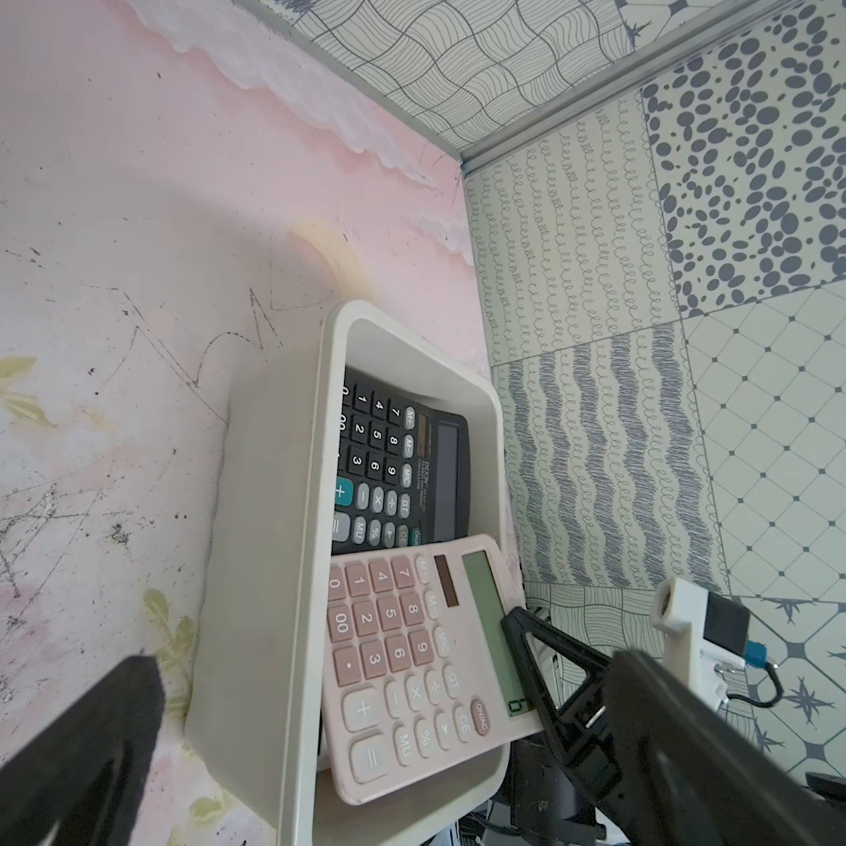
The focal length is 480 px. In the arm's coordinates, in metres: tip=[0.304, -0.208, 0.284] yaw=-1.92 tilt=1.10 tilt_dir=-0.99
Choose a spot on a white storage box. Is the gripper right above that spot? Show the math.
White storage box: pixel (259, 656)
Spot straight below the gripper: (17, 621)
Offset right in the picture ≈ 0.095 m
Offset up in the picture ≈ -0.019 m
Picture right, in the arm's axes = (cos(yaw), sin(yaw)) = (cos(-1.92), sin(-1.92)) = (-0.342, -0.940)
Picture up, in the arm's axes = (-sin(yaw), cos(yaw)) = (0.940, -0.342)
Move = offset right × picture right + offset up × picture up = 0.095 × (-0.342, -0.940) + (-0.019) × (0.940, -0.342) = (-0.050, -0.083) m
Target = tip + move = (0.304, -0.208) + (-0.050, -0.083) = (0.254, -0.291) m
Length of the move = √((-0.050)² + (-0.083)²) = 0.097 m
Lined up (within 0.02 m)? 0.097 ≥ 0.02, so no
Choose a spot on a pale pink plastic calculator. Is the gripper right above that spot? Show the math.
Pale pink plastic calculator: pixel (424, 691)
Spot straight below the gripper: (17, 621)
Offset right in the picture ≈ 0.172 m
Offset up in the picture ≈ -0.040 m
Picture right, in the arm's axes = (cos(yaw), sin(yaw)) = (cos(-1.92), sin(-1.92)) = (-0.342, -0.940)
Picture up, in the arm's axes = (-sin(yaw), cos(yaw)) = (0.940, -0.342)
Move = offset right × picture right + offset up × picture up = 0.172 × (-0.342, -0.940) + (-0.040) × (0.940, -0.342) = (-0.096, -0.148) m
Target = tip + move = (0.304, -0.208) + (-0.096, -0.148) = (0.208, -0.356) m
Length of the move = √((-0.096)² + (-0.148)²) = 0.176 m
Lined up (within 0.02 m)? 0.176 ≥ 0.02, so no
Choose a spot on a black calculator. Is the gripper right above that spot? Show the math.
Black calculator: pixel (400, 500)
Spot straight below the gripper: (17, 621)
Offset right in the picture ≈ 0.197 m
Offset up in the picture ≈ 0.072 m
Picture right, in the arm's axes = (cos(yaw), sin(yaw)) = (cos(-1.92), sin(-1.92)) = (-0.342, -0.940)
Picture up, in the arm's axes = (-sin(yaw), cos(yaw)) = (0.940, -0.342)
Move = offset right × picture right + offset up × picture up = 0.197 × (-0.342, -0.940) + 0.072 × (0.940, -0.342) = (0.000, -0.210) m
Target = tip + move = (0.304, -0.208) + (0.000, -0.210) = (0.304, -0.418) m
Length of the move = √(0.000² + (-0.210)²) = 0.210 m
Lined up (within 0.02 m)? 0.210 ≥ 0.02, so no
